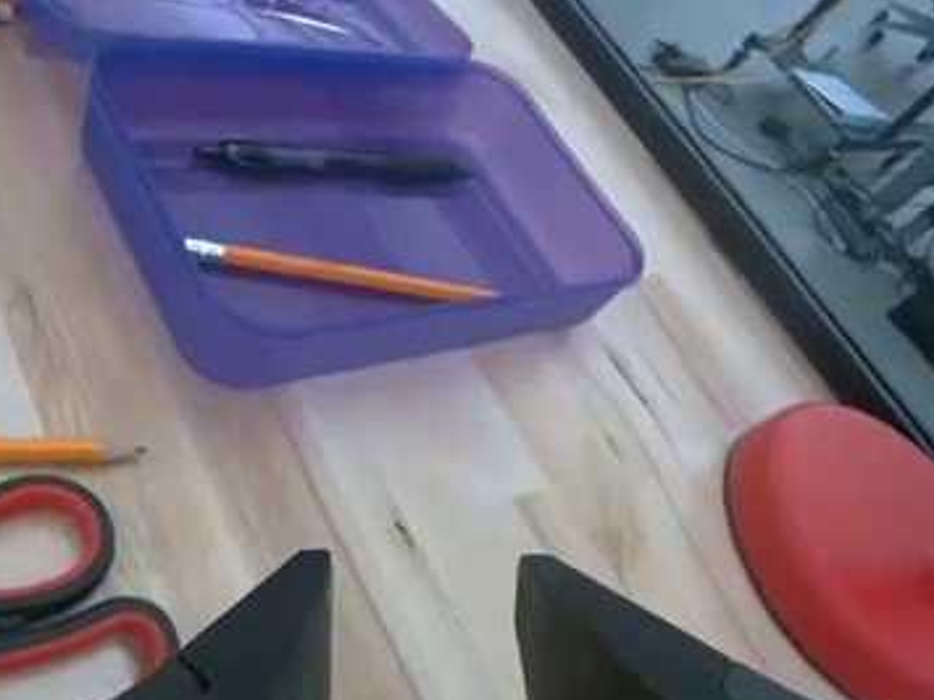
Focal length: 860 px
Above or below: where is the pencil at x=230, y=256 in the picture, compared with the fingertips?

Above

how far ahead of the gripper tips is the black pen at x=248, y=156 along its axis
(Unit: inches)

10.7 inches

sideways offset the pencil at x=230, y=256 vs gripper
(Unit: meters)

Left by 0.056 meters

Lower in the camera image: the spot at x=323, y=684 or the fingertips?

The spot at x=323, y=684

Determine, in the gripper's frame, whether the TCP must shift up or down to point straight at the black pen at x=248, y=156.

Up

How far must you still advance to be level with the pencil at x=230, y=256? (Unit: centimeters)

22.3 centimeters

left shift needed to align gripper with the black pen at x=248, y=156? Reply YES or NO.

YES

